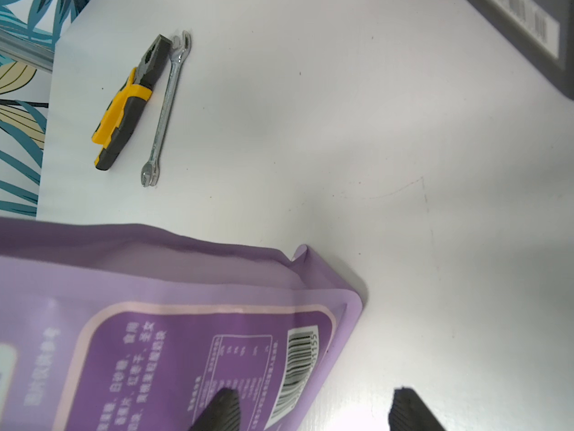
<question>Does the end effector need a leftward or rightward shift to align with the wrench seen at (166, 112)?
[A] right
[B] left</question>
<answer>B</answer>
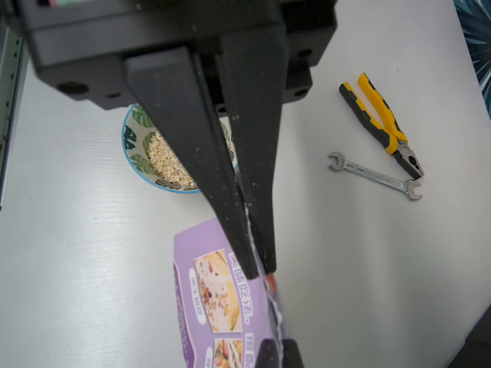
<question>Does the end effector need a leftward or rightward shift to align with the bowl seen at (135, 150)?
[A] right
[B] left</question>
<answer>B</answer>
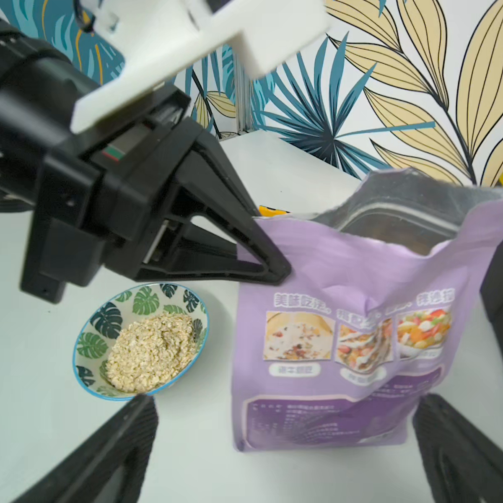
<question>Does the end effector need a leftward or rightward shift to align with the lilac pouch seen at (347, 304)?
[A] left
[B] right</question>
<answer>B</answer>
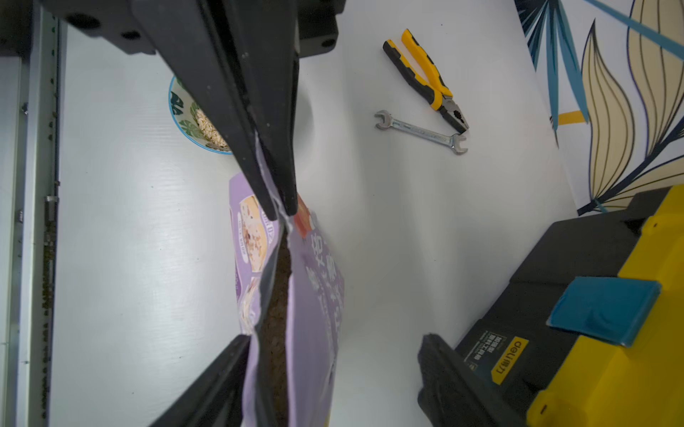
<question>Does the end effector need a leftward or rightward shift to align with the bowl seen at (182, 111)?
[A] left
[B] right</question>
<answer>A</answer>
